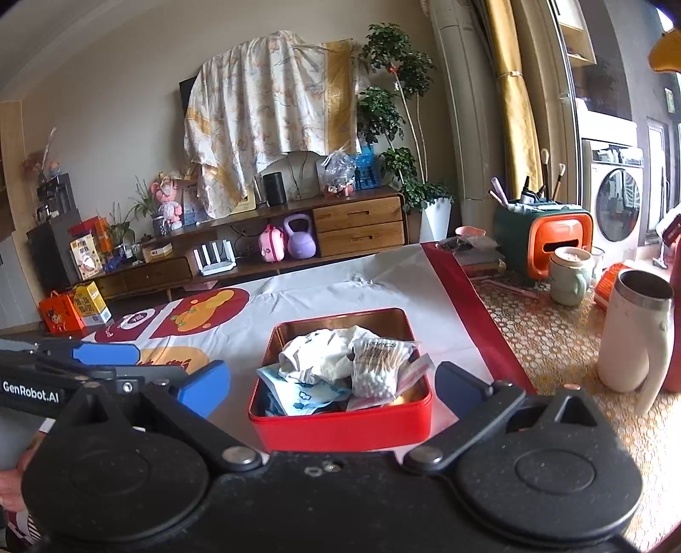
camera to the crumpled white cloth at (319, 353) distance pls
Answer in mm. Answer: The crumpled white cloth at (319, 353) sits about 353 mm away.
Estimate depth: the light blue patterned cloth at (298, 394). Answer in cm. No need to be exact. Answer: 33 cm from the camera.
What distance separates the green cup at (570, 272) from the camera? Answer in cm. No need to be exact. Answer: 42 cm, roughly.
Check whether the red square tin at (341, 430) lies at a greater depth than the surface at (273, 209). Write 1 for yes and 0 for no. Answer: 0
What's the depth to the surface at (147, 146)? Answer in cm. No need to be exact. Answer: Roughly 185 cm.
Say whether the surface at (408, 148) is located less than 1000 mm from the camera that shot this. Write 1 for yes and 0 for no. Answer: 0
